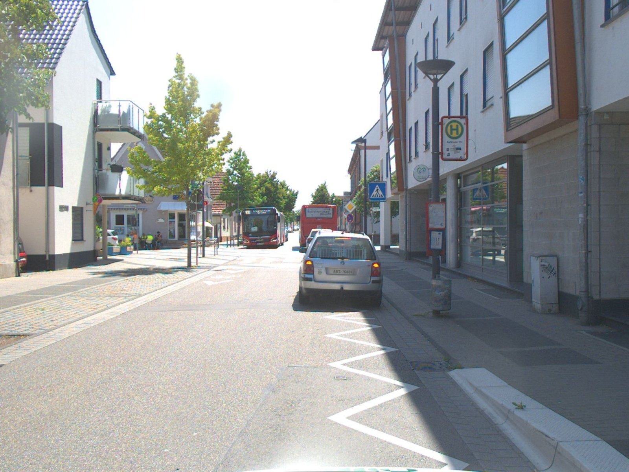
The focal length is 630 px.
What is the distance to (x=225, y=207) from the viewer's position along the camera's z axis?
71.0 meters

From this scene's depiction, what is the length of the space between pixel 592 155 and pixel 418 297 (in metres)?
5.55

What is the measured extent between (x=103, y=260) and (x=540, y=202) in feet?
73.6

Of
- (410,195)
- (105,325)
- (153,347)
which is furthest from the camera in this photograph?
(410,195)

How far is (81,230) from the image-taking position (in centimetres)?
2755

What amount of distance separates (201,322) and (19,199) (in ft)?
44.5

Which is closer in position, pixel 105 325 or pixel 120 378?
pixel 120 378

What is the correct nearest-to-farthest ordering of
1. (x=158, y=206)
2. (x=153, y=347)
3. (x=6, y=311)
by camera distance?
(x=153, y=347)
(x=6, y=311)
(x=158, y=206)

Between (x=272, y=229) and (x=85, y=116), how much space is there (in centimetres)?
2048

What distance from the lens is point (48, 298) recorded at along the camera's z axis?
14.9 metres

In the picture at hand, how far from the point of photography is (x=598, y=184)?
9757 millimetres

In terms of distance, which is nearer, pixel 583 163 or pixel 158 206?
pixel 583 163

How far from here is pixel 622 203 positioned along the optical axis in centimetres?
974

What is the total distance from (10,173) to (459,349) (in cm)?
1755

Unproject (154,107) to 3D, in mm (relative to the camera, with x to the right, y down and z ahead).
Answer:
(-6405, -4893, 25638)

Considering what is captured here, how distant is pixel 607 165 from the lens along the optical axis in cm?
975

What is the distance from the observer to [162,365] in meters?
7.16

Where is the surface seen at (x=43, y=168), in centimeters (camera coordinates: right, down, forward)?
(-1031, -242, 2443)

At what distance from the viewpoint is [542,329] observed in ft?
30.6

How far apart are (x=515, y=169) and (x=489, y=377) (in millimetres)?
10150

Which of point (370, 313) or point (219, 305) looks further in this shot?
point (219, 305)

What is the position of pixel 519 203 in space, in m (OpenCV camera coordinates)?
(5.13, -0.78, 15.77)

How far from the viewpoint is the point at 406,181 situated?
29.8 m
